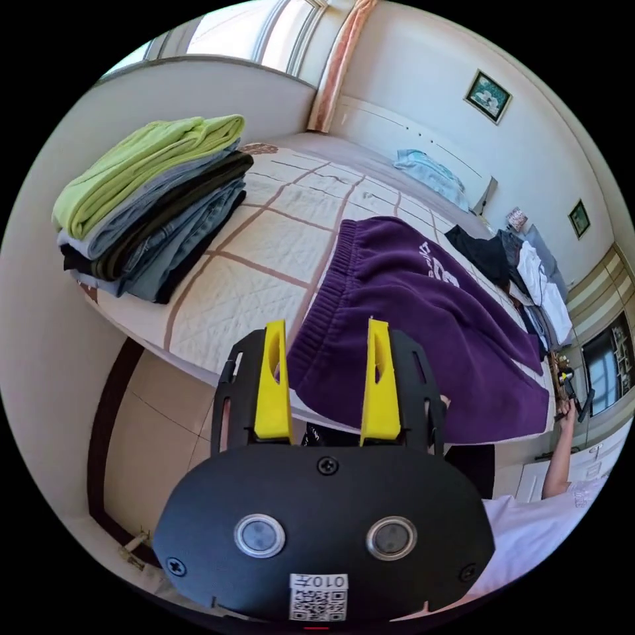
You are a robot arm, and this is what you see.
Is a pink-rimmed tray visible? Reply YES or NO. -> NO
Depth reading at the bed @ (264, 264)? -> About 12.3 in.
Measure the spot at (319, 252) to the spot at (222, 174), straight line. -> I'd say 9.9 in.
